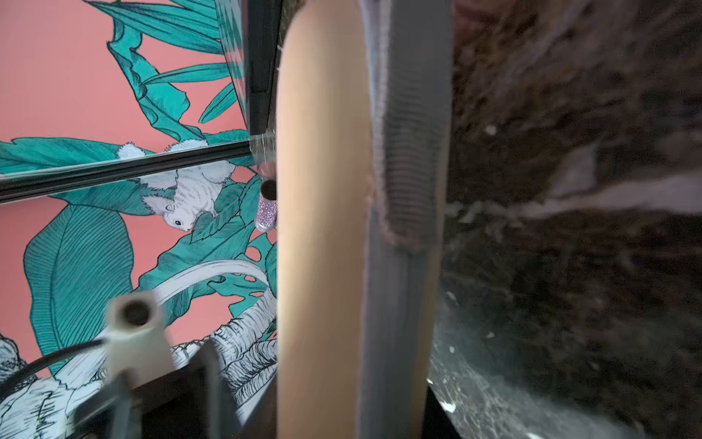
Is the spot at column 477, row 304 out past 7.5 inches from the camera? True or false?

false

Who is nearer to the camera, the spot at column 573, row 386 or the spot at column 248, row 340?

spot at column 573, row 386

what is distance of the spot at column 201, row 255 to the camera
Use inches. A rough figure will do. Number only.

25

